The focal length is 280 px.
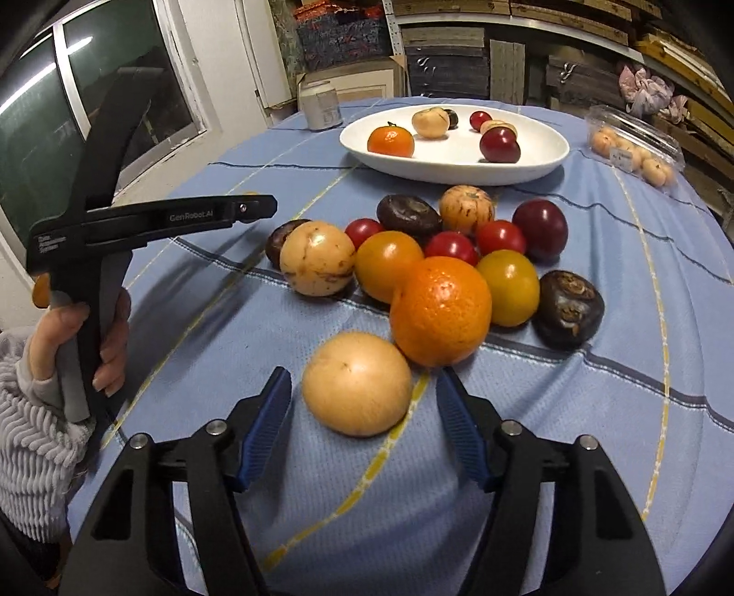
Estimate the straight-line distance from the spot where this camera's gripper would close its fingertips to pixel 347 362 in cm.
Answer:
2.6

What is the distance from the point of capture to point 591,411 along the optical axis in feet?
0.311

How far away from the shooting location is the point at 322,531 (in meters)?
0.088

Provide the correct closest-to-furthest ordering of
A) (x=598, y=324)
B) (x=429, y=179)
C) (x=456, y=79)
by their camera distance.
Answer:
(x=598, y=324) → (x=429, y=179) → (x=456, y=79)

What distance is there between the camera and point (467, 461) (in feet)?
0.238

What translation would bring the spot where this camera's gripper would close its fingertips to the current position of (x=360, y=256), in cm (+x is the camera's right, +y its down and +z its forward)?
(-0.2, -6.0, 1.7)

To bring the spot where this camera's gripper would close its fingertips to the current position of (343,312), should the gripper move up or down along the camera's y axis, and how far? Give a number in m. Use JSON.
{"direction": "up", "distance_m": 0.030}

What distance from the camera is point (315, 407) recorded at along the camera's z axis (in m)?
0.107

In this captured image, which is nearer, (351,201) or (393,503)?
(393,503)

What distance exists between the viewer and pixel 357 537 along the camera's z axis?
0.084 metres

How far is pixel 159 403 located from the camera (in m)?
0.141

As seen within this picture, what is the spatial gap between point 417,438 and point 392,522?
1.55 inches

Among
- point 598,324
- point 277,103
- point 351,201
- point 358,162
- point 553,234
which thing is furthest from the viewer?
point 277,103

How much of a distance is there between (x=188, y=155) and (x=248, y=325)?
53.24 inches

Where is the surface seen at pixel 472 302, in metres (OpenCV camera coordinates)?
(0.041, 0.000, 0.100)

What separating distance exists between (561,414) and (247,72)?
170.6 centimetres

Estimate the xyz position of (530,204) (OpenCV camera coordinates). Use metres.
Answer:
(0.106, -0.061, 0.148)

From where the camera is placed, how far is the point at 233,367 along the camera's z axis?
0.151 m

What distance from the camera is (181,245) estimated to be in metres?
0.264

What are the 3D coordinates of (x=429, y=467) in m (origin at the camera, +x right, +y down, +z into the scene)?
(0.028, 0.069, 0.100)

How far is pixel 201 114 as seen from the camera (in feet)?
3.322

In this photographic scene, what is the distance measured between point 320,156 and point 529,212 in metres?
0.286

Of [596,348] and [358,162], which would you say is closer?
[596,348]

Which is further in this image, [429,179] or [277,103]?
[277,103]

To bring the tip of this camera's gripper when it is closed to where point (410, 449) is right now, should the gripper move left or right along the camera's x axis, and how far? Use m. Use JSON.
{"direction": "right", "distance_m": 0.019}

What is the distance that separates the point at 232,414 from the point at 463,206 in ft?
0.538

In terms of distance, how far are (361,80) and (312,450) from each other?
1505 mm
